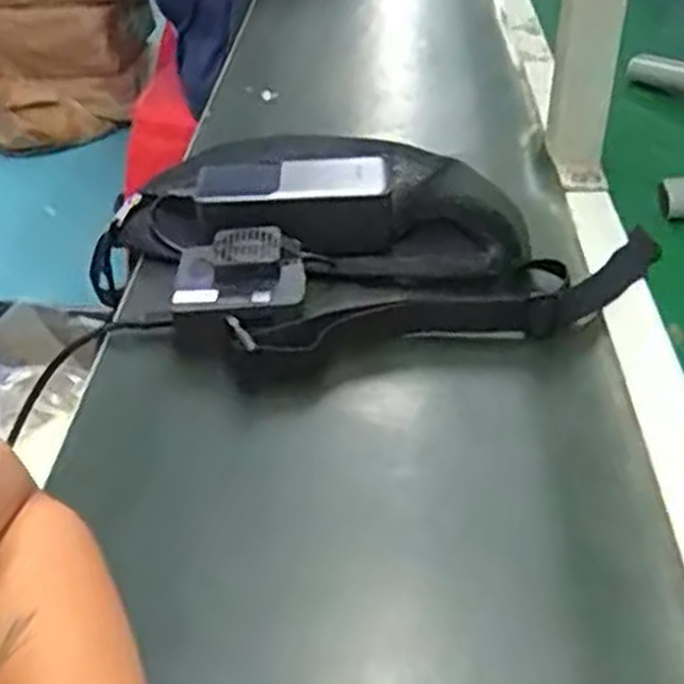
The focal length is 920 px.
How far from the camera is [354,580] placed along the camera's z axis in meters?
0.431

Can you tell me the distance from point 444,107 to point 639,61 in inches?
8.26

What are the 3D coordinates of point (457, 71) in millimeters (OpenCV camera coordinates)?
(131, -307, 1017)

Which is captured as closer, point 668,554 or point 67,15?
point 668,554

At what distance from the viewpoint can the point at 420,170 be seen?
26.24 inches

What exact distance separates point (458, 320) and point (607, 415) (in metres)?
0.115

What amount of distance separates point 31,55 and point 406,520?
8.004 ft

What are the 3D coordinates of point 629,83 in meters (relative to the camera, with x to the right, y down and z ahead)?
(0.285, -0.256, 0.882)

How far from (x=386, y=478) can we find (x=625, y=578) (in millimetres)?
130

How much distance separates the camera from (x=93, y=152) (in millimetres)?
2498

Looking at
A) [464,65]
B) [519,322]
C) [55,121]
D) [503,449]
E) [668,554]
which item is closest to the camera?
[668,554]

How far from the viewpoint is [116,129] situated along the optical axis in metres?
2.522

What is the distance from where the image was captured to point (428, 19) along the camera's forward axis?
1173mm

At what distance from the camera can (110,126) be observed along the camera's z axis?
252.6cm

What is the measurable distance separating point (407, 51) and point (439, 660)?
0.931m

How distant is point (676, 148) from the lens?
86.7 centimetres

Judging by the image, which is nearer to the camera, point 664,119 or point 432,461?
point 432,461

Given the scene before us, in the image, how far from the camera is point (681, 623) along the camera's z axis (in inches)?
15.20

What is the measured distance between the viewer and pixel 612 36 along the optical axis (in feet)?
2.166

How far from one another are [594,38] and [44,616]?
566mm

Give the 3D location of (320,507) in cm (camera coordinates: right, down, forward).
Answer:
(-1.0, 8.3, 47.3)

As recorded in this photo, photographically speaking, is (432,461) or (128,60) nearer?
(432,461)

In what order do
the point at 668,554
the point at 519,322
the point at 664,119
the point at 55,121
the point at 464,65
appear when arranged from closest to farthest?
the point at 668,554 → the point at 519,322 → the point at 664,119 → the point at 464,65 → the point at 55,121
